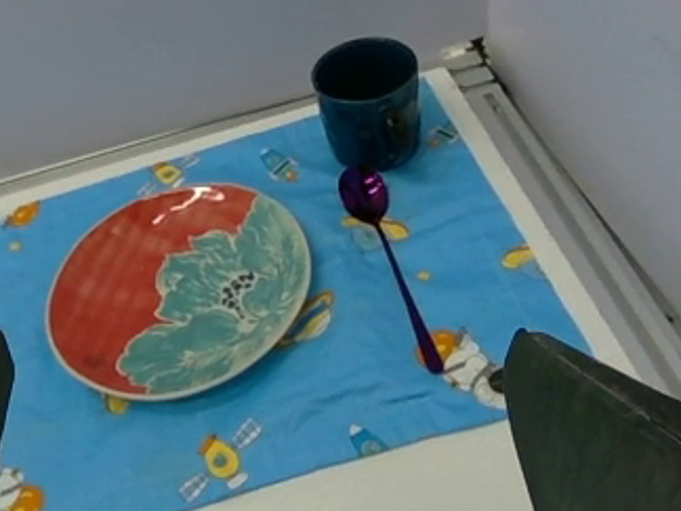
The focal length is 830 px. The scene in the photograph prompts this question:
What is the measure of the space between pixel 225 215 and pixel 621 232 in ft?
1.035

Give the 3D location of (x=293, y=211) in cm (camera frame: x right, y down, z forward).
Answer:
(-4.1, -3.8, 70.4)

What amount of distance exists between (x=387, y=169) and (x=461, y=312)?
6.56 inches

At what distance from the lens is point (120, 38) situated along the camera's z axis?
736 millimetres

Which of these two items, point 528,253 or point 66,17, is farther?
point 66,17

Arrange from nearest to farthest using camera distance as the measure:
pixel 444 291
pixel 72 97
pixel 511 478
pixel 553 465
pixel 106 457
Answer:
1. pixel 553 465
2. pixel 511 478
3. pixel 106 457
4. pixel 444 291
5. pixel 72 97

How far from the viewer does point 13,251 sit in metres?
0.726

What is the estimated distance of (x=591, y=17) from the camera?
2.009 feet

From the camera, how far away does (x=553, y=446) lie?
128mm

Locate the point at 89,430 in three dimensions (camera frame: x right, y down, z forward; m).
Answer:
(-0.183, 0.127, 0.589)

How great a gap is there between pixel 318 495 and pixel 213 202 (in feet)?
0.915

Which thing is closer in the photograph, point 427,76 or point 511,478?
point 511,478

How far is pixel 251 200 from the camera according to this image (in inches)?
27.42

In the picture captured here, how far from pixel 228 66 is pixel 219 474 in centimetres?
40.5

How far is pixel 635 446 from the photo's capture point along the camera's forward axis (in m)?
0.100

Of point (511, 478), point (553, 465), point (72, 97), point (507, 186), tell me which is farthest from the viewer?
point (72, 97)

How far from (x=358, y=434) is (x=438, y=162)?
0.875 feet

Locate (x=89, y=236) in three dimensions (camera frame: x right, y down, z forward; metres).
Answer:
(-0.215, -0.016, 0.690)

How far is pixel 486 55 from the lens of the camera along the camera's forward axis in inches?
33.12

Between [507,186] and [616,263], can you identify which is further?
[507,186]

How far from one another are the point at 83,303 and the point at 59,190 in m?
0.173

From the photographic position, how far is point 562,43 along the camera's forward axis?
672 mm

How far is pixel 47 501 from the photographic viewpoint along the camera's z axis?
557mm
